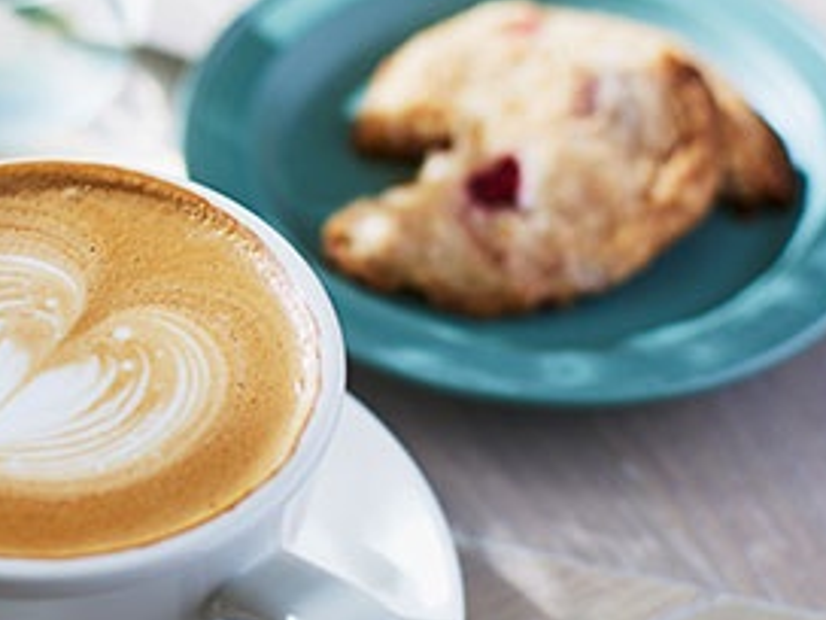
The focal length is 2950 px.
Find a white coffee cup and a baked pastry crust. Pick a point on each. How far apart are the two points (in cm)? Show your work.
White coffee cup: pixel (116, 618), depth ~ 52.1 cm
Baked pastry crust: pixel (542, 156), depth ~ 67.2 cm
Gap across the image ~ 12.9 cm
Depth gap = 67.2 - 52.1 = 15.1 cm
Straight-line distance = sqrt(gap across the image**2 + depth gap**2) = sqrt(12.9**2 + 15.1**2) = 19.9 cm
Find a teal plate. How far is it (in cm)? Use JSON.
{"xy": [624, 326], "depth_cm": 66.0}
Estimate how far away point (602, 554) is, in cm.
61.8
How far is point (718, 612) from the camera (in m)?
0.606
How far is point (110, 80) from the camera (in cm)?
71.8
